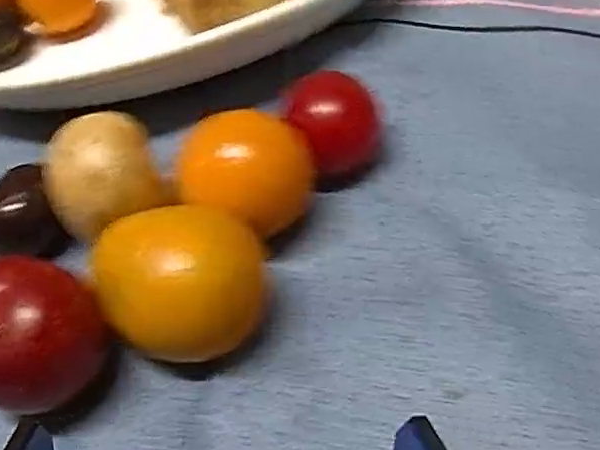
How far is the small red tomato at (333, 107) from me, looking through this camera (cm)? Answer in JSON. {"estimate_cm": 16.5}
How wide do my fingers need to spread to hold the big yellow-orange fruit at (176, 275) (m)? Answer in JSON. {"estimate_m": 0.040}
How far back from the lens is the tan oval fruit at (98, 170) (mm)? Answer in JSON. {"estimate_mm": 154}
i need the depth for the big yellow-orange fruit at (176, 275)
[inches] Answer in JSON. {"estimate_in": 5.2}
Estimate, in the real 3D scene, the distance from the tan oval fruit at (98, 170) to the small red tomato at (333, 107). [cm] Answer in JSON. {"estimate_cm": 6.6}
